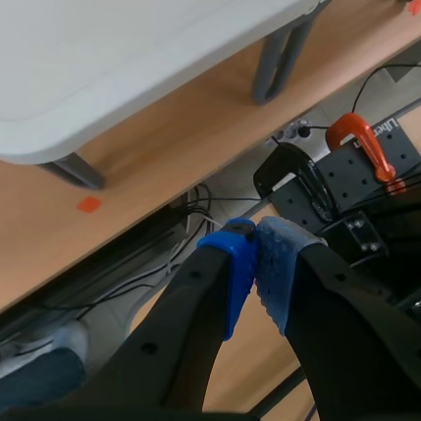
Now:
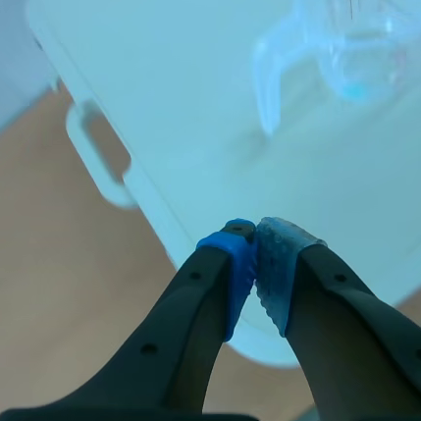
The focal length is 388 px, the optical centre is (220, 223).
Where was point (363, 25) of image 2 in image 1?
out of view
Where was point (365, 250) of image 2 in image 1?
[108, 38]
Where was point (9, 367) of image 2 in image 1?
out of view
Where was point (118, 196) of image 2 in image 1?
out of view
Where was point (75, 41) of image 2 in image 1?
out of view
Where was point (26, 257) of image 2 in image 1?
out of view
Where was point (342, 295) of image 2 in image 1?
on the gripper
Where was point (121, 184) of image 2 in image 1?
out of view
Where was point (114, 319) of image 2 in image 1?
out of view
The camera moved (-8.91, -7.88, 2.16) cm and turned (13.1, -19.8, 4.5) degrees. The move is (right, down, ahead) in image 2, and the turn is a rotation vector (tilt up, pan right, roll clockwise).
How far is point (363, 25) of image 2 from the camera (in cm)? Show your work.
Match in image 1: out of view, so can't triangulate
Depth: about 32.9 cm
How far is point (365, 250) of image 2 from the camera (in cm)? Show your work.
Match in image 1: (108, 38)
Lens distortion: small
With the camera's turn undone = (108, 38) rotated by (-13.1, 19.8, -4.5) degrees = (239, 146)
Shift in x = 239 - 365 = -126 px
Pixels from centre = 239 - 220 = 19 px
Depth = (focal length * move right - pixels from centre * move ahead) / shift = (388 * (-8.91) - 19 * 2.16) / (-126) = (-3457.08 - 41.04) / (-126) = -3498.12 / (-126) = 27.8 cm
